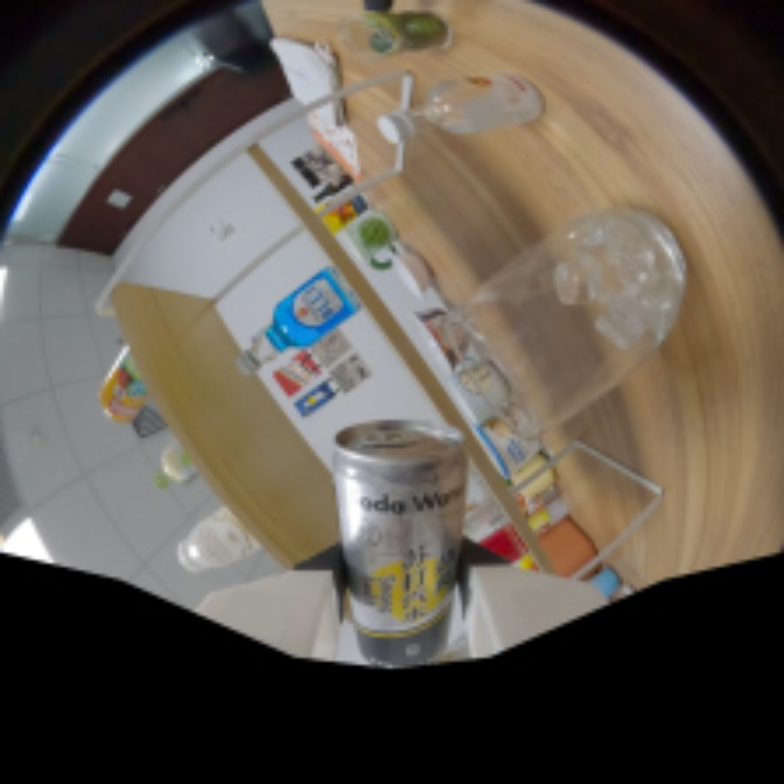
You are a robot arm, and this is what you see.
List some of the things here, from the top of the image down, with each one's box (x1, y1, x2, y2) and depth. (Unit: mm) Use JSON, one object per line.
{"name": "clear glass with ice", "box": [452, 210, 686, 438], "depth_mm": 86}
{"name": "white bottle", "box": [178, 508, 262, 574], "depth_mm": 216}

